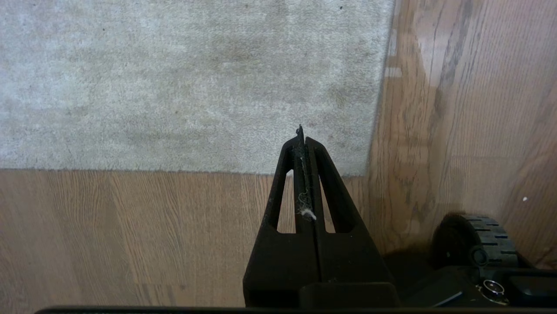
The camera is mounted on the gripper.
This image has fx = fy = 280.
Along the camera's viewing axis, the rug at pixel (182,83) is 45.3cm out.
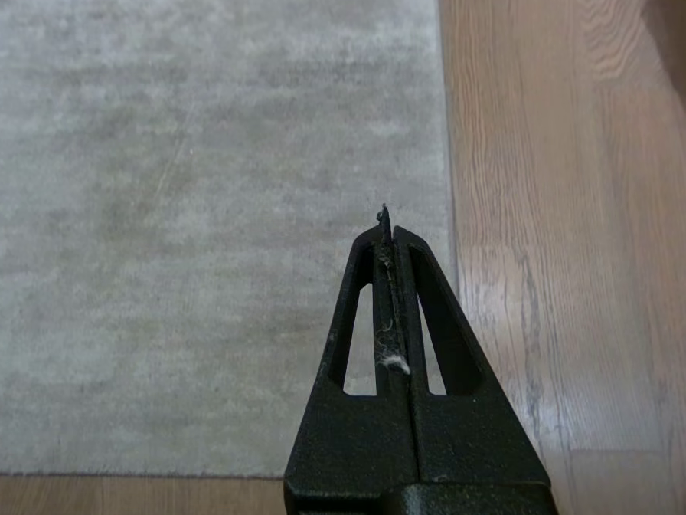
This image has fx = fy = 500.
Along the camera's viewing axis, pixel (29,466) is 65.4cm out.
